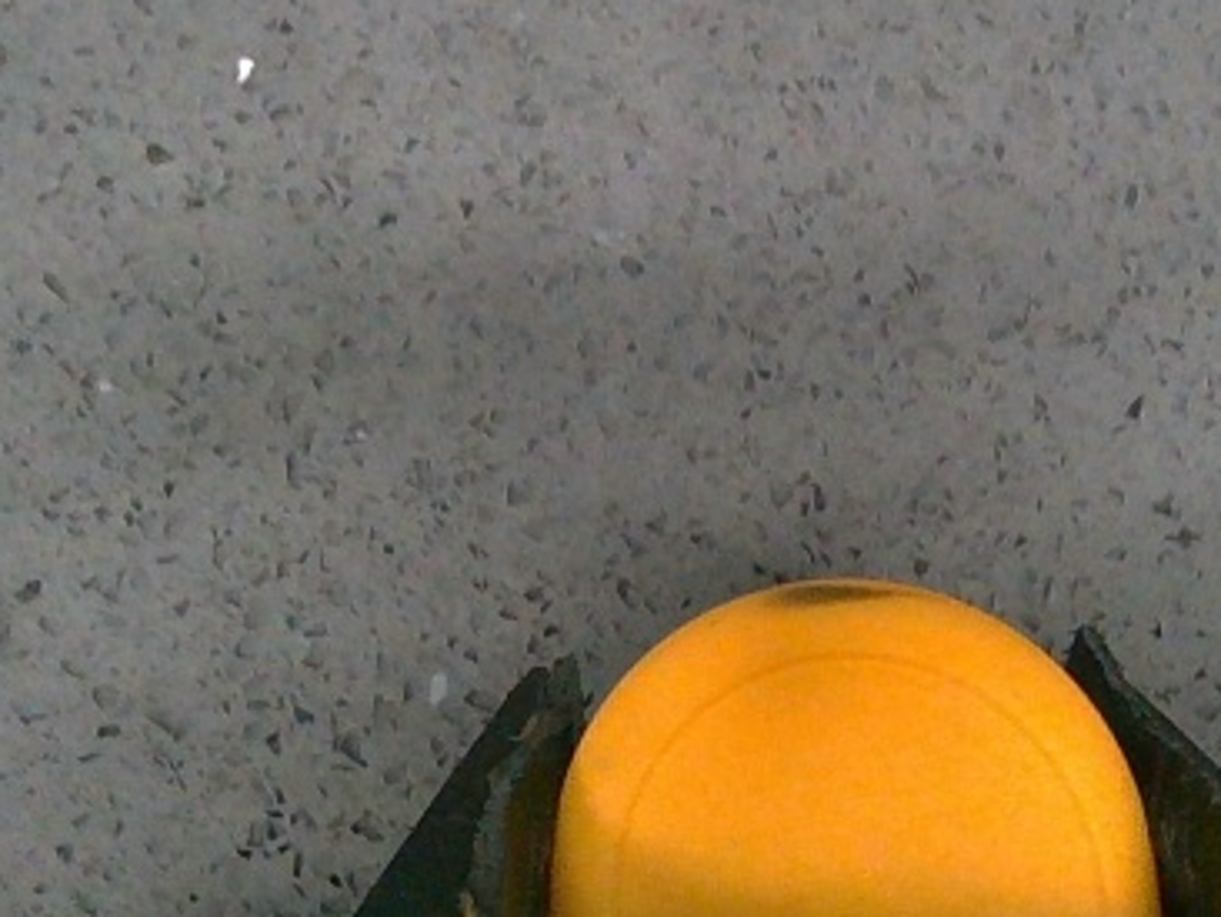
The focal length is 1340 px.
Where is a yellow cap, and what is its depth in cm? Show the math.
Pixel: (859, 891)
Edge pixels: (555, 886), (1155, 886)
Size in pixels = 1155 − 555 = 600 px
Actual size ≈ 3.6 cm
Distance = focal length × actual size / size in pixels = 1340 × 3.6 / 600 = 8.0 cm
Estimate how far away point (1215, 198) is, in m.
0.191
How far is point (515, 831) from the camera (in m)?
0.078
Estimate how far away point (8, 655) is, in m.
0.153
